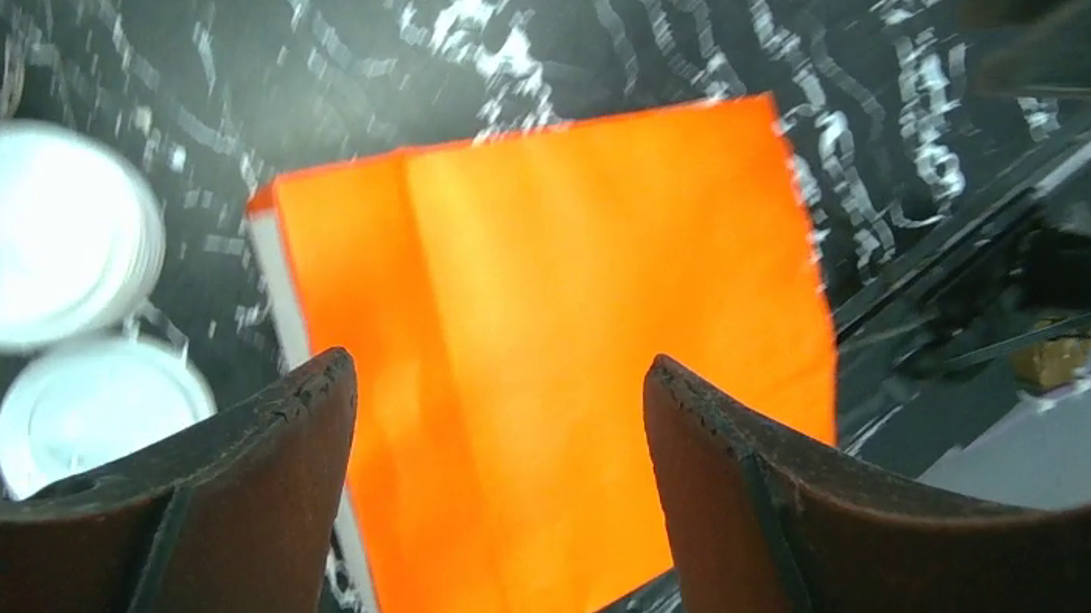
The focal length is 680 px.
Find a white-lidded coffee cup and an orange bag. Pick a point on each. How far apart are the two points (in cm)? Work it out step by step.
White-lidded coffee cup: pixel (27, 235), depth ≈ 26.1 cm
Orange bag: pixel (517, 262), depth ≈ 27.6 cm
Offset across the image ≈ 19.3 cm
Depth offset = 27.6 - 26.1 = 1.5 cm
Total distance = sqrt(offset across the image^2 + depth offset^2) = sqrt(19.3^2 + 1.5^2) = 19.4 cm
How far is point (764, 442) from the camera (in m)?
0.090
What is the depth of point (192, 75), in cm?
31.1
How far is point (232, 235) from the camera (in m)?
0.322
